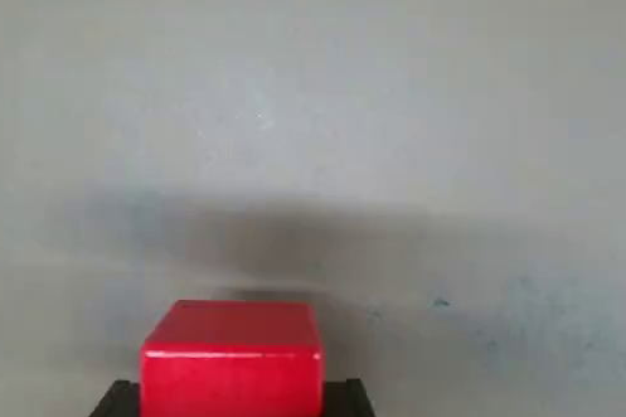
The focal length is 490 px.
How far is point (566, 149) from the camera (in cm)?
21.7
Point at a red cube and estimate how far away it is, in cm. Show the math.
Location: (233, 371)
Endpoints: (142, 402), (322, 407)
Span in pixels = √((322 − 142)² + (407 − 402)²) = 180 px
Actual span ≈ 4.4 cm
Distance from the camera = focal length × actual span ÷ span in pixels = 490 × 4.4 ÷ 180 = 12.0 cm
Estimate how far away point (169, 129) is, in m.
0.222
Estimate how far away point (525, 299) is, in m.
0.227
